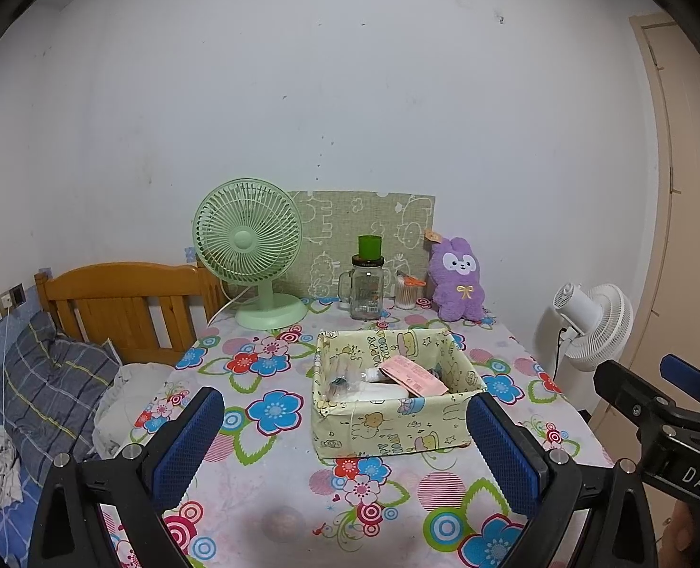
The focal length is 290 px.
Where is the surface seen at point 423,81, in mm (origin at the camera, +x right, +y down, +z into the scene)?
(190, -529, 608)

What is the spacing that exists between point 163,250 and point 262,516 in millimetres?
759

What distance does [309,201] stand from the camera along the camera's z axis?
714 mm

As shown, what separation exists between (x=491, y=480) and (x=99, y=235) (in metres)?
1.151

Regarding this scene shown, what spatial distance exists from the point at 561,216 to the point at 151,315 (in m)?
1.345

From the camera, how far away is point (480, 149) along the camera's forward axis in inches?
26.46

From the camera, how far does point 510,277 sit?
2.604 feet

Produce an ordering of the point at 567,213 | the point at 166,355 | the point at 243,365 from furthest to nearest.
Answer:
the point at 166,355 → the point at 567,213 → the point at 243,365

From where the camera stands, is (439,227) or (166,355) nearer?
(439,227)

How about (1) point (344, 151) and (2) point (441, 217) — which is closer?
(1) point (344, 151)

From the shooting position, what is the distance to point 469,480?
26.5cm

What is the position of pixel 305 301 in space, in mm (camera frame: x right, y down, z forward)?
(-118, 46, 763)

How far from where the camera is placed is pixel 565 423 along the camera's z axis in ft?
1.061

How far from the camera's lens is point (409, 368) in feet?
1.213

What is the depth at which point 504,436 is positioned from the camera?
75 mm

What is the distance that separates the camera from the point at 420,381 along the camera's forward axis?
13.62 inches

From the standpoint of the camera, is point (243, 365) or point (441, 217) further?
point (441, 217)

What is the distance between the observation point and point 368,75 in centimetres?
60.2

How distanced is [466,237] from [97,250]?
115.9 centimetres

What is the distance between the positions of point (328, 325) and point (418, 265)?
0.304 metres

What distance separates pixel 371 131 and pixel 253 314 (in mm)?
528

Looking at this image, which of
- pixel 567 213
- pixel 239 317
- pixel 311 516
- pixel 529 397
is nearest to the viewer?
pixel 311 516

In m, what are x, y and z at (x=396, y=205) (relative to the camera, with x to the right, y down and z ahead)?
(0.119, -0.202, 0.723)
